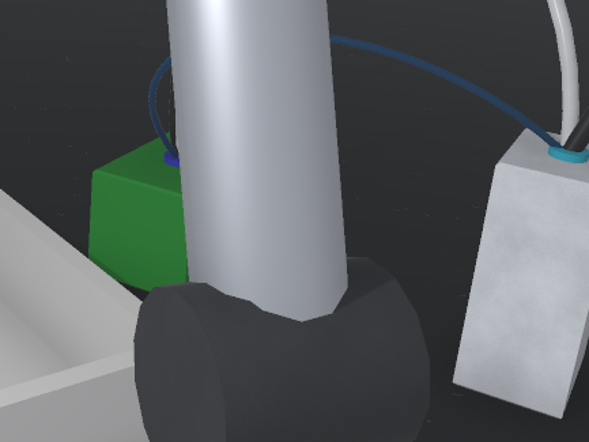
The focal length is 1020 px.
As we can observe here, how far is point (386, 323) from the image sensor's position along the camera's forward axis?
1.128ft

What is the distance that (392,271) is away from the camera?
2.764 feet

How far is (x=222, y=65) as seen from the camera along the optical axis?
0.32 m

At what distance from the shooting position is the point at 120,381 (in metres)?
0.53

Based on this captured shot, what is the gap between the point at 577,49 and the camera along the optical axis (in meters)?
1.67

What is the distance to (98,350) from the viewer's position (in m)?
0.61

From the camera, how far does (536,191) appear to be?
62.9 cm

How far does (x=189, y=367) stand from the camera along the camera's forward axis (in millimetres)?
327
